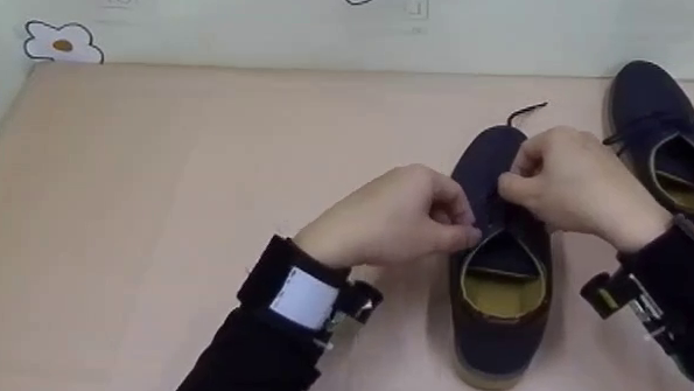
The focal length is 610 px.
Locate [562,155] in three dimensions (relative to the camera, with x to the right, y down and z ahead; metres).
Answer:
(0.157, -0.029, 0.432)

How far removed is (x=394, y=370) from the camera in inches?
20.48

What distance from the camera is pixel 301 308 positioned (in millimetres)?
407

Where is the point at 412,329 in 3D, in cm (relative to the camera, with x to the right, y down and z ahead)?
(5.8, 11.6, 54.1)

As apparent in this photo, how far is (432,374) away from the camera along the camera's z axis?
51.7 cm

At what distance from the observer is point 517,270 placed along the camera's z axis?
0.506 m

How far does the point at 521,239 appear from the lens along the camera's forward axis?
19.17 inches

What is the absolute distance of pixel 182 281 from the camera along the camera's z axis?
57.5cm

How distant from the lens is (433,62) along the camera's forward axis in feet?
2.310

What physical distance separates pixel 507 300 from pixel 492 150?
158 mm

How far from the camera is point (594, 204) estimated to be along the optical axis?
40.5cm

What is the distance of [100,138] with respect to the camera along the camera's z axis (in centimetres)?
67.8

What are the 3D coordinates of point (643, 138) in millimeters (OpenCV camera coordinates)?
(276, -52, 543)
